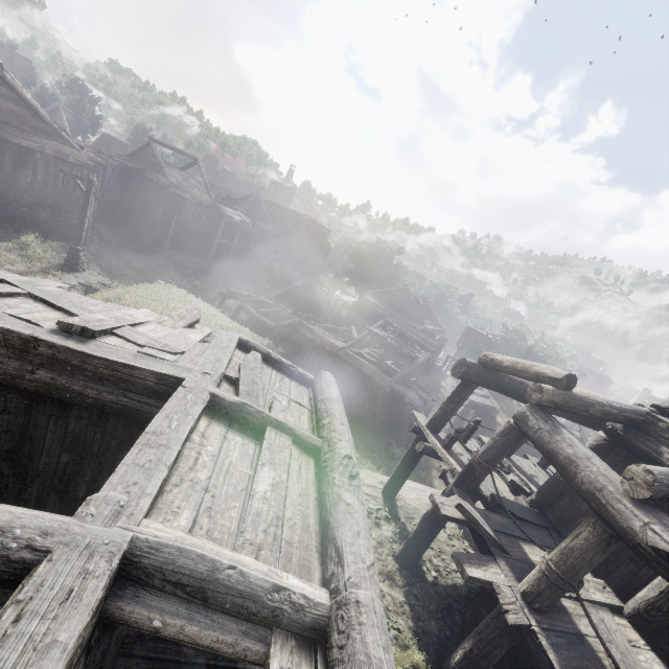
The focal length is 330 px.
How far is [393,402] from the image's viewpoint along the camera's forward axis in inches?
981

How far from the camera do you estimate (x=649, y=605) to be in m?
5.21

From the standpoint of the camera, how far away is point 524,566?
558cm

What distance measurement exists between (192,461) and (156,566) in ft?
3.73

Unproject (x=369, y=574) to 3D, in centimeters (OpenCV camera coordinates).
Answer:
(32, 218, 304)

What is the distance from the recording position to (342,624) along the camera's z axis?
2.64 metres

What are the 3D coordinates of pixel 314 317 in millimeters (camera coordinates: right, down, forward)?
(-1979, -1674, 32469)

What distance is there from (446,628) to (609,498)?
4709mm

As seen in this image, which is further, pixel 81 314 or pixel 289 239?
pixel 289 239

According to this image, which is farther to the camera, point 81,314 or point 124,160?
point 124,160

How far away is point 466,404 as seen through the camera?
27.1 m

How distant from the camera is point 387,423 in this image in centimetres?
2530

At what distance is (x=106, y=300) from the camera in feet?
51.9

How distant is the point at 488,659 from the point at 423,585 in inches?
98.4

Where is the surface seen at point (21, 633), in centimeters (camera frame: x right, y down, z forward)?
(-160, 153, 171)

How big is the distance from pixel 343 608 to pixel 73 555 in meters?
2.02

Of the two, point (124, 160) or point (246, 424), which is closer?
point (246, 424)

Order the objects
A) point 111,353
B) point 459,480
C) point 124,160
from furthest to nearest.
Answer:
point 124,160
point 459,480
point 111,353

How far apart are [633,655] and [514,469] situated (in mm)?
4370

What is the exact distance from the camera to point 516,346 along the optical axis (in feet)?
127

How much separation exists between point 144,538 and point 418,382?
27502 millimetres

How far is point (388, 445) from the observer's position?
22.0m

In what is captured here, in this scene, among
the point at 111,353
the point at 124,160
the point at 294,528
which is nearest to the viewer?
the point at 294,528
